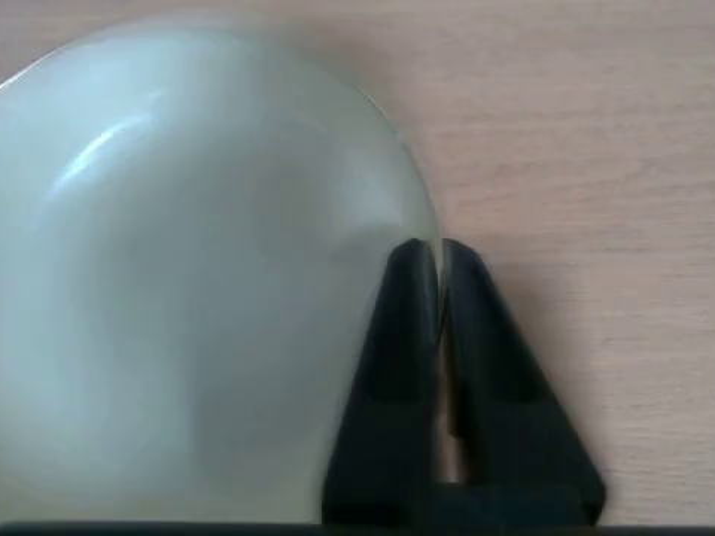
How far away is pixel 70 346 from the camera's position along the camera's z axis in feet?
0.527

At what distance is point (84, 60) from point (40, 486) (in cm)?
13.3

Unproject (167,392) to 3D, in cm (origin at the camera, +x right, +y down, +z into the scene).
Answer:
(-5.7, 3.8, 15.2)

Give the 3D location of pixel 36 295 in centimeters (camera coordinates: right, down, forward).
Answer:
(-10.4, 0.9, 16.5)

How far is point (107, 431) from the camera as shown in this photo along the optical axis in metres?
0.152

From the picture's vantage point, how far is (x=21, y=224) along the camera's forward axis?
0.552ft

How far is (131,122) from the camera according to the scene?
6.62 inches

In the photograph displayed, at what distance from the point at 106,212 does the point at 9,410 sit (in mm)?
67

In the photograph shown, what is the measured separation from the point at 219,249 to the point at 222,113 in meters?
0.045

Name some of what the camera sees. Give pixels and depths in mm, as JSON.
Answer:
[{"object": "small bowl", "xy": [176, 253], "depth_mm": 160}]

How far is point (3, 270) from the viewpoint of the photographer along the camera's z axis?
0.546ft

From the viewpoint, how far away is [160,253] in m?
0.161

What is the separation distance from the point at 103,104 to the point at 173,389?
0.317 feet

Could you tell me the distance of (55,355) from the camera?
160 millimetres

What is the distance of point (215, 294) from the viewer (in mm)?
155
